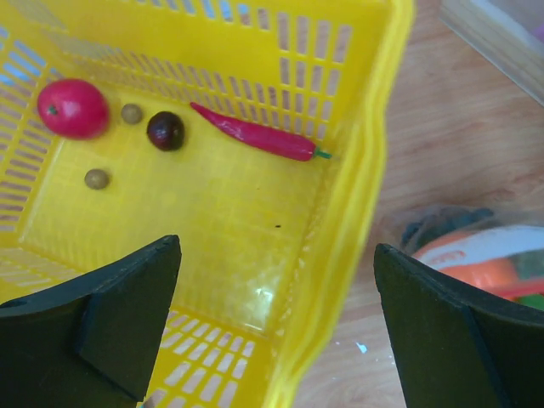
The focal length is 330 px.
- Give a pixel on a red round fruit, and its distance along the optical axis in inches.
- (72, 108), 16 inches
- Where in the image can you see the red chili?
- (255, 136)
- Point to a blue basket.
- no blue basket visible
